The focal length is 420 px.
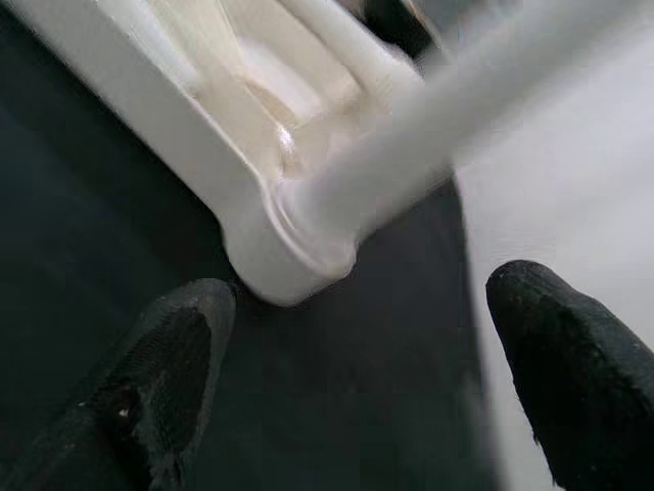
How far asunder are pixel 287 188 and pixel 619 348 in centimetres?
17.4

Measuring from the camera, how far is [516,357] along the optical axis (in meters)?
0.088

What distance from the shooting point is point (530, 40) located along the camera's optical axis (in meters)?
0.161

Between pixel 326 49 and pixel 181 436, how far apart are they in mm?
356

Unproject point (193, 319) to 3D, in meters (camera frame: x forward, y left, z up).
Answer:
(0.077, 0.025, -0.014)

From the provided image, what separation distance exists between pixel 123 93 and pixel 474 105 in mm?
170

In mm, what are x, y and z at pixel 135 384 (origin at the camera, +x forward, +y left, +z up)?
(62, 29, -21)

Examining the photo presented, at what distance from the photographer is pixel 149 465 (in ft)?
0.210

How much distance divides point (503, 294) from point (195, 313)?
0.065 meters

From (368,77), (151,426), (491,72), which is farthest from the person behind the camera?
(368,77)

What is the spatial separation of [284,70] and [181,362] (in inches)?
13.52

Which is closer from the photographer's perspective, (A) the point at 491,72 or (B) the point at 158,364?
(B) the point at 158,364

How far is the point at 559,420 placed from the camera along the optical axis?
0.239ft

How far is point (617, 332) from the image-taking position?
2.61 inches

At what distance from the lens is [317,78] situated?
0.373 meters

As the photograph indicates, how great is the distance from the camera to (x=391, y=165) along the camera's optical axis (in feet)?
0.630

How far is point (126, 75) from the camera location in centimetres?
20.4

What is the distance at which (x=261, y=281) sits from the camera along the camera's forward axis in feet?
0.744

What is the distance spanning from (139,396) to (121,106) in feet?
0.641

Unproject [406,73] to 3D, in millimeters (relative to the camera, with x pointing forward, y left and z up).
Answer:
(373, -69, 152)

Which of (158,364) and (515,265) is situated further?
(515,265)

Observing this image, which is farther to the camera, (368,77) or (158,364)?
(368,77)

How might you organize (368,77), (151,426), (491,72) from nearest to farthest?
(151,426) < (491,72) < (368,77)
